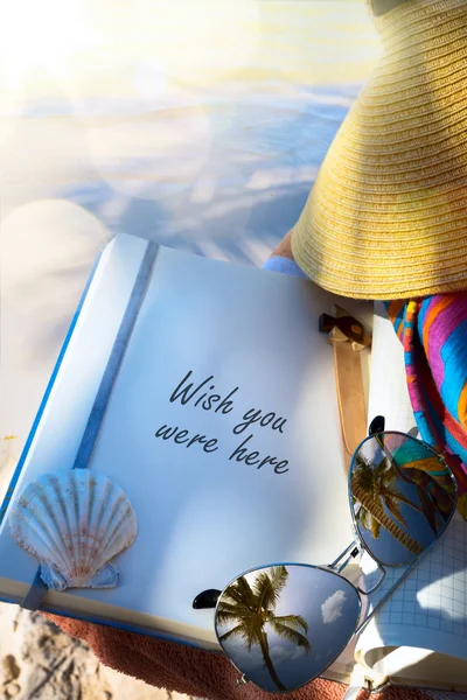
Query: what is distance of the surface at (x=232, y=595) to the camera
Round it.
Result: It's about 46 cm away.
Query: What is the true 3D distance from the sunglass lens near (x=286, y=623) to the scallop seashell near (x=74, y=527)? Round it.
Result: About 10 cm.
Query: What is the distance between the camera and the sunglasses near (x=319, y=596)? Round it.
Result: It's roughly 46 cm from the lens.
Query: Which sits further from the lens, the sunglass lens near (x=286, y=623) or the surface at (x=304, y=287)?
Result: The surface at (x=304, y=287) sits farther back.
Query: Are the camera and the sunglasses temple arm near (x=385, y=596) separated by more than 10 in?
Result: yes
